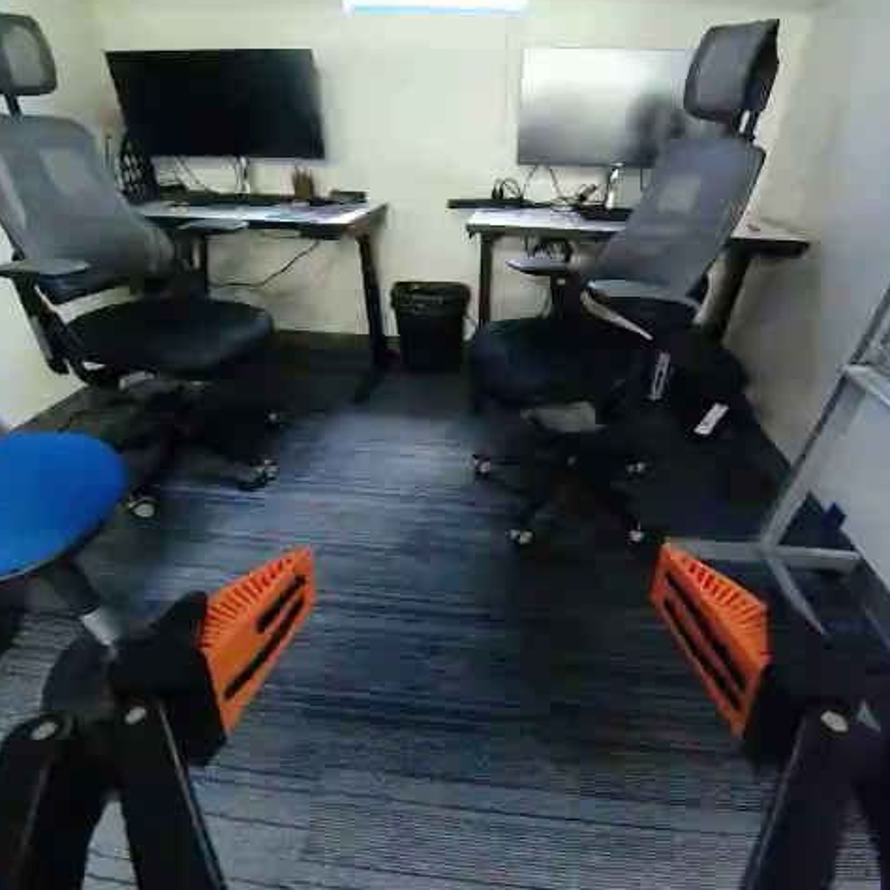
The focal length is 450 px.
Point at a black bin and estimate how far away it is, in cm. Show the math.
Pixel: (429, 327)
Edge pixels: (430, 282), (430, 372)
Apparent size = 372 − 282 = 90 px
Real size ≈ 43.4 cm
Distance = focal length × real size / apparent size = 450 × 43.4 / 90 = 217.0 cm
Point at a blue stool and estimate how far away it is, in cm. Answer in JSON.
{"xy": [6, 504], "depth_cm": 66.1}
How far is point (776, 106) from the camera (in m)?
1.77
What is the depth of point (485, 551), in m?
1.34
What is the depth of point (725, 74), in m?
0.94
